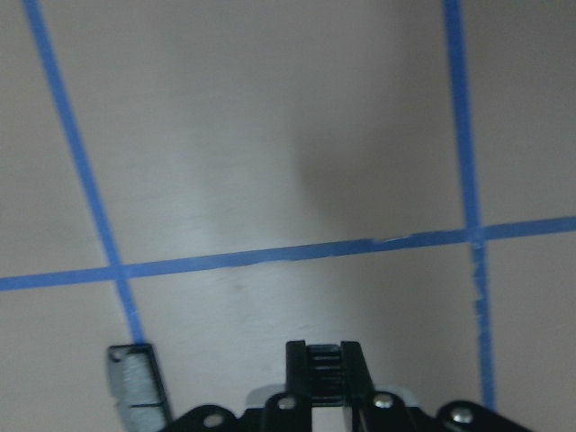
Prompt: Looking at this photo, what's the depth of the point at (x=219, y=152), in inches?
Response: Depth: 10.3 inches.

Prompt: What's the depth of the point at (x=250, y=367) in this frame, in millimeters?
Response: Close to 302 millimeters.

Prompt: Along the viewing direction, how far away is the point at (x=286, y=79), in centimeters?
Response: That's 24.9 centimeters.

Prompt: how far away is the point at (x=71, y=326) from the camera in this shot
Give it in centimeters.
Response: I'd estimate 30.0 centimeters.

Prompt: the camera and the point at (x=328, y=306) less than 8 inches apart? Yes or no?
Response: No.

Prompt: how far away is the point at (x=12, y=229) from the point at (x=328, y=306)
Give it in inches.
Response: Looks like 8.7 inches.

